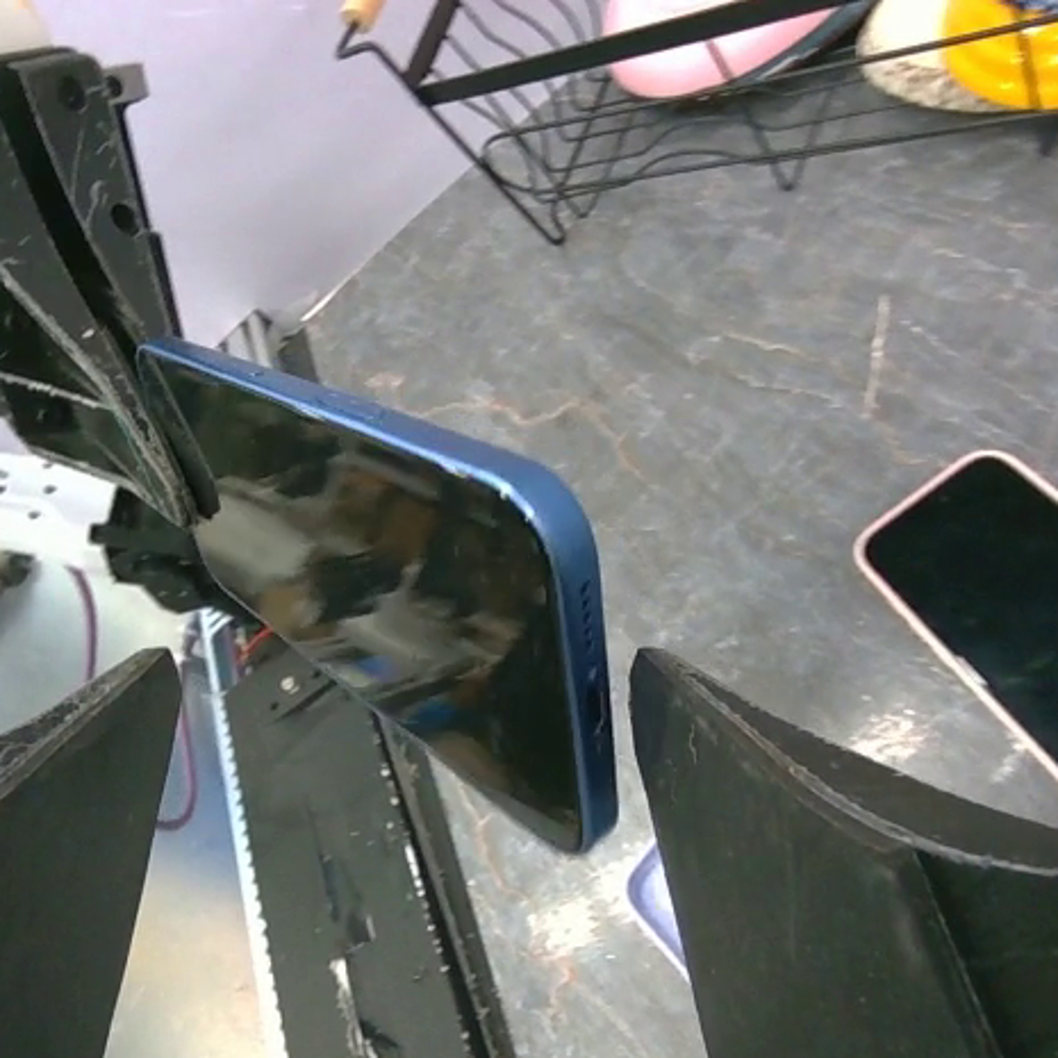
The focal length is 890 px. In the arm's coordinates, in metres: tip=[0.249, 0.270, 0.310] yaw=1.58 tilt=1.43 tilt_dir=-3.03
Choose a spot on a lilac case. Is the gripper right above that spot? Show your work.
Lilac case: at (649, 893)
Spot straight below the gripper: (432, 688)
Gap right in the image ~ -0.082 m (as if seen from straight overhead; perspective puts the point's pixel right of the landing spot)
Gap up in the image ~ 0.012 m (as if seen from straight overhead; perspective puts the point's pixel below the landing spot)
Image right, in the arm's axes = (cos(yaw), sin(yaw)) = (cos(1.58), sin(1.58)) = (-0.009, 1.000)
Image up, in the arm's axes = (-sin(yaw), cos(yaw)) = (-1.000, -0.009)
Move = gap right * image right + gap up * image up = -0.082 * (-0.009, 1.000) + 0.012 * (-1.000, -0.009) = (-0.011, -0.082) m
New position = tip + move = (0.249, 0.270) + (-0.011, -0.082) = (0.238, 0.188) m
Length of the move = sqrt((-0.011)**2 + (-0.082)**2) = 0.083 m
Lined up (within 0.02 m)? 0.083 >= 0.02, so no
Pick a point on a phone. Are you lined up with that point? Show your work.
Phone: at (422, 558)
Spot straight below the gripper: (432, 688)
Gap right in the image ~ 0.012 m
Gap up in the image ~ 0.012 m
Image right, in the arm's axes = (cos(yaw), sin(yaw)) = (cos(1.58), sin(1.58)) = (-0.009, 1.000)
Image up, in the arm's axes = (-sin(yaw), cos(yaw)) = (-1.000, -0.009)
Move = gap right * image right + gap up * image up = 0.012 * (-0.009, 1.000) + 0.012 * (-1.000, -0.009) = (-0.012, 0.012) m
New position = tip + move = (0.249, 0.270) + (-0.012, 0.012) = (0.237, 0.282) m
Length of the move = sqrt((-0.012)**2 + 0.012**2) = 0.017 m
Lined up (within 0.02 m)? 0.017 < 0.02, so yes
